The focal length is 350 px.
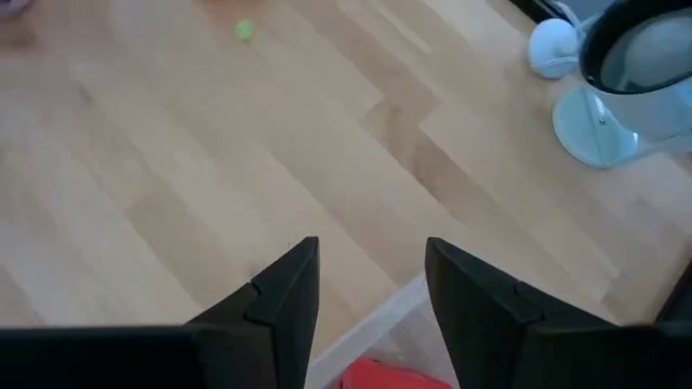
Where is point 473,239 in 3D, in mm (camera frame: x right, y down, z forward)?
(131, 47, 358)

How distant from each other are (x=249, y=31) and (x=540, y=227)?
38.6cm

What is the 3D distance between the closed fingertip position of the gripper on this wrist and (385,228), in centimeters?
24.3

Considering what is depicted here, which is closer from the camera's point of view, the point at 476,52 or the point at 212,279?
the point at 212,279

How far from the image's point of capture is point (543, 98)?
1.396 ft

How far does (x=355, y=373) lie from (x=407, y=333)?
0.088 metres

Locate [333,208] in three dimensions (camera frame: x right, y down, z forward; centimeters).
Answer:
(-1.1, 1.5, 34.8)

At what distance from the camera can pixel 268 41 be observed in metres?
0.397

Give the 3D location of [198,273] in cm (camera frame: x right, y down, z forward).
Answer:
(-13.1, 7.2, 31.3)

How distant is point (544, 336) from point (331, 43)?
40.6cm

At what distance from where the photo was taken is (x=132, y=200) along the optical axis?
1.065 feet

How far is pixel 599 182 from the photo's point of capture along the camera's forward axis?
15.77 inches

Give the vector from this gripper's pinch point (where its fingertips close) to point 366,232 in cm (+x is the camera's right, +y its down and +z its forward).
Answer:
(1.0, 2.1, 23.6)

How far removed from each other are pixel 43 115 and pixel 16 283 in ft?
0.521

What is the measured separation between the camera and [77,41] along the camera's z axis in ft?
1.198

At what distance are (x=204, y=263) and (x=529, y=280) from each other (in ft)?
1.036

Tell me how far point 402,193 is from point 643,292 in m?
0.275

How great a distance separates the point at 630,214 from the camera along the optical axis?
0.393 m

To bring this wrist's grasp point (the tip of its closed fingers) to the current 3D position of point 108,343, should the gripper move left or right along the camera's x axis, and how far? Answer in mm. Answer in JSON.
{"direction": "left", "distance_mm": 35}

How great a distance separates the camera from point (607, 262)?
37.2cm

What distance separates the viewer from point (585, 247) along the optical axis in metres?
0.373

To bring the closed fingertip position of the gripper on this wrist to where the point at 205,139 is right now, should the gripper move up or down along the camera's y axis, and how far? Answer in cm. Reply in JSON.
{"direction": "up", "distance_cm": 7.2}

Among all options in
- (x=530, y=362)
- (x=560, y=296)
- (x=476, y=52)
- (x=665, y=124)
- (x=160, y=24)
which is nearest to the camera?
(x=530, y=362)

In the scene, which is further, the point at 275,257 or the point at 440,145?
the point at 440,145

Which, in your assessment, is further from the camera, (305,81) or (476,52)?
(476,52)

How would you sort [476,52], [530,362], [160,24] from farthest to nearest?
1. [476,52]
2. [160,24]
3. [530,362]

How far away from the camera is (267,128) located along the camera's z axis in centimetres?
36.4
